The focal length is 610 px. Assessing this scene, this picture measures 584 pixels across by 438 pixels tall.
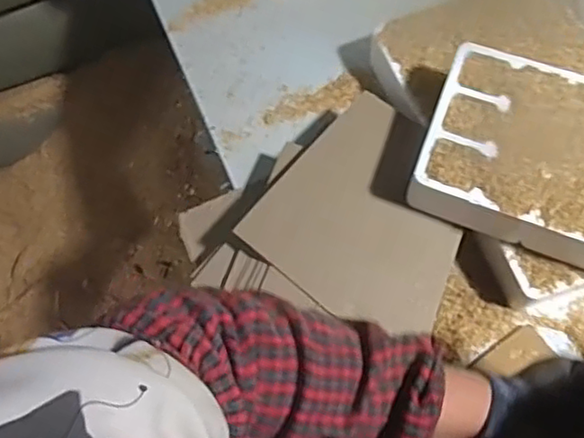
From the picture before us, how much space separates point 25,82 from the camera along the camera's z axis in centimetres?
142.7

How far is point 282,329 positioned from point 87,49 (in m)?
1.17

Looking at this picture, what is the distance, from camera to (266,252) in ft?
2.19

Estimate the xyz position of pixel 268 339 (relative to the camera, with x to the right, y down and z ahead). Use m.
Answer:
(-0.016, 0.077, 0.401)

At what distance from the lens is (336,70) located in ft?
2.74

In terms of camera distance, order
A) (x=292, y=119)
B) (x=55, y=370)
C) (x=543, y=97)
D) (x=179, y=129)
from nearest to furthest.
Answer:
(x=55, y=370), (x=543, y=97), (x=292, y=119), (x=179, y=129)

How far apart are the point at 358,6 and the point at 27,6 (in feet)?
2.48

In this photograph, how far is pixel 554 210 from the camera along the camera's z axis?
60.3cm

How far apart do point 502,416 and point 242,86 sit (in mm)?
558

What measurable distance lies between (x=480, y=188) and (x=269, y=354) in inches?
12.64

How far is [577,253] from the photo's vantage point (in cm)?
64.8

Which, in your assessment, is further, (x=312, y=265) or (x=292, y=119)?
(x=292, y=119)

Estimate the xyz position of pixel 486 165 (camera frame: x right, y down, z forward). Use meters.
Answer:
(0.196, -0.057, 0.622)

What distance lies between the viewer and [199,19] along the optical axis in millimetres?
877

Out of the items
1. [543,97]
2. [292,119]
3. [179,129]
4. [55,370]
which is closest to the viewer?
[55,370]

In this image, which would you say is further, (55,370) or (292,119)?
(292,119)

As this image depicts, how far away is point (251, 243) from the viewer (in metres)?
0.67

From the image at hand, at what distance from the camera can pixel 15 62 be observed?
136.9cm

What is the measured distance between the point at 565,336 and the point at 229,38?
584 mm

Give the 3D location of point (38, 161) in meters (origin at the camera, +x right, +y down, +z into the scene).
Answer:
(-0.672, -0.155, 1.565)

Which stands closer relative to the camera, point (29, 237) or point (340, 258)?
point (340, 258)

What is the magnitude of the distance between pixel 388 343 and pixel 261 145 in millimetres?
434

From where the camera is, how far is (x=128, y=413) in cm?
25.6
